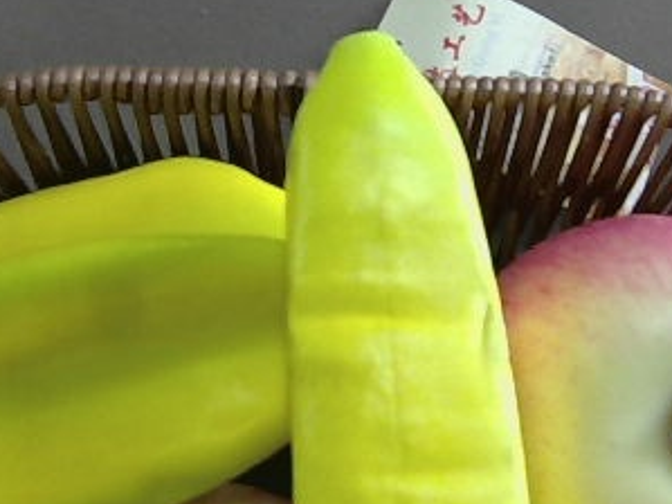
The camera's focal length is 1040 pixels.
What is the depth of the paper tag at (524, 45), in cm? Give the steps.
True size ≈ 6.2 cm
Edges: (386, 18), (637, 68)
Size in the image = √((637 - 386)² + (68 - 18)²) = 256 px
Depth = focal length × true size / size in the image = 1040 × 6.2 / 256 = 25.2 cm
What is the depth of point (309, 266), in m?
0.160
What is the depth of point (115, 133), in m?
0.215
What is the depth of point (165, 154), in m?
0.223
